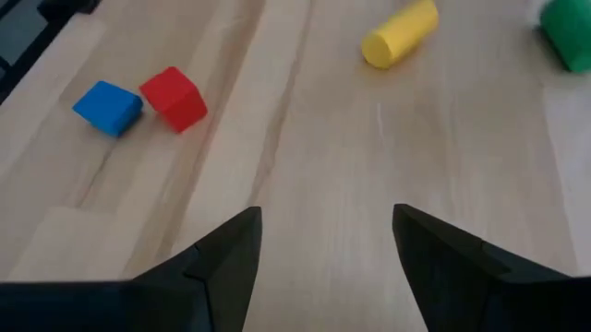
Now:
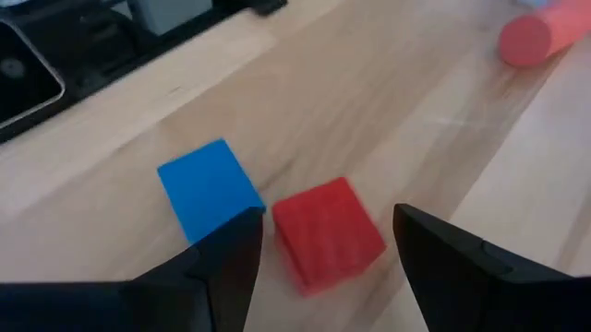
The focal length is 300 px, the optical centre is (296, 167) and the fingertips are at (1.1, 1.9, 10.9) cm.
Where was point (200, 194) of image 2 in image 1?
[102, 106]
